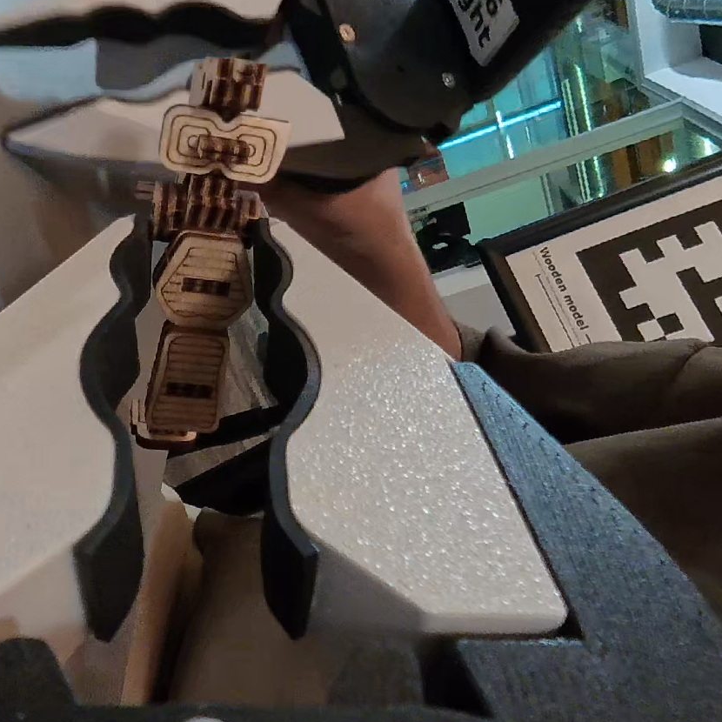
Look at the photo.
Judging by eye, the point at (535, 281) is 81.0 cm from the camera.
The depth of the wooden model seen at (197, 318) is 13.5 cm.
The z-distance from the camera to the point at (489, 425) is 9.1 cm.
Relative to the camera, the point at (355, 150) sits at a depth of 22.2 cm.
